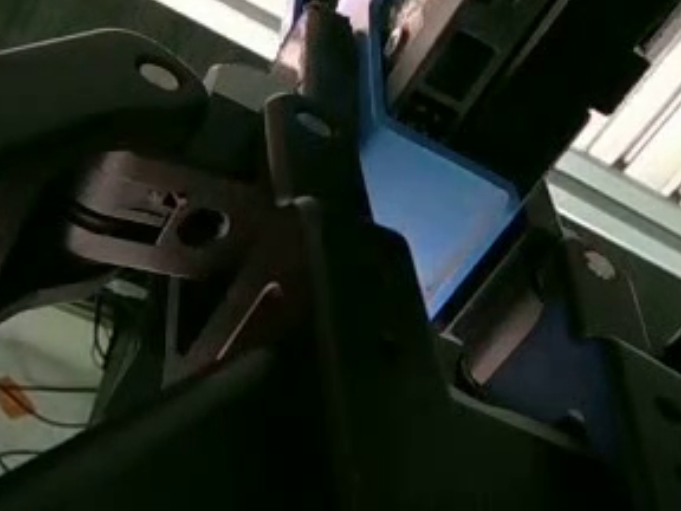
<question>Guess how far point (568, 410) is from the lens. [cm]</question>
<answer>10.5 centimetres</answer>
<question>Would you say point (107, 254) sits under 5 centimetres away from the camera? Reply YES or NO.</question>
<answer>NO</answer>
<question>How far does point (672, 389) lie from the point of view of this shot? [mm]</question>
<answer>102 millimetres</answer>
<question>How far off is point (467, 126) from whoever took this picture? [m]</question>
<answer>0.132 metres</answer>
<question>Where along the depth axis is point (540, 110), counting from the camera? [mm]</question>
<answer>129 millimetres</answer>
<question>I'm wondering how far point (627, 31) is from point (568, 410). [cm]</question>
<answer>5.1 centimetres</answer>
